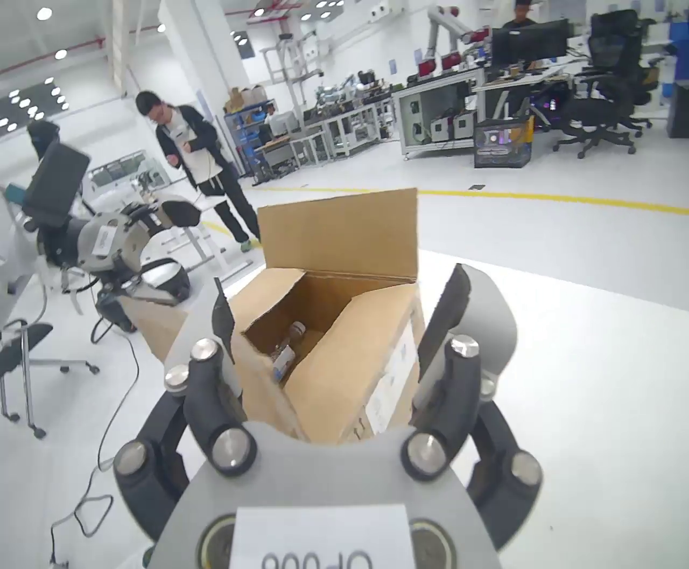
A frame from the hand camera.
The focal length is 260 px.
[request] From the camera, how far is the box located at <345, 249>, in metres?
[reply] 0.395
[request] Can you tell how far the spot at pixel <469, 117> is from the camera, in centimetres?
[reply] 290.5
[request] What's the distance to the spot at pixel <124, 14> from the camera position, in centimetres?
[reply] 440.1
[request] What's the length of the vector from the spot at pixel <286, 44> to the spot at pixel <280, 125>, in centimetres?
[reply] 185.5
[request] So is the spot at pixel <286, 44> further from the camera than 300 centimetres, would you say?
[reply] Yes
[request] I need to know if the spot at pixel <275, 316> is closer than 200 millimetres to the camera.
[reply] No
